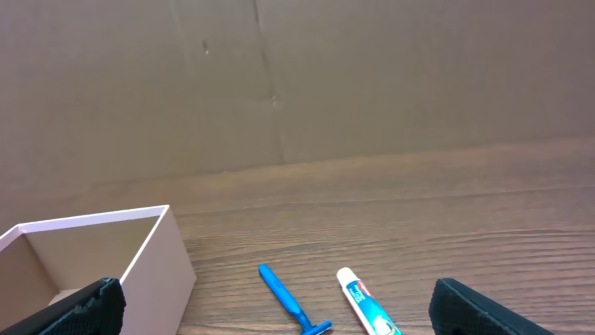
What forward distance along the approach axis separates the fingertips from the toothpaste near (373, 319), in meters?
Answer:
about 0.126 meters
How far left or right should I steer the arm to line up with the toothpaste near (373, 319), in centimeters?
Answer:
8.4 centimeters to the right
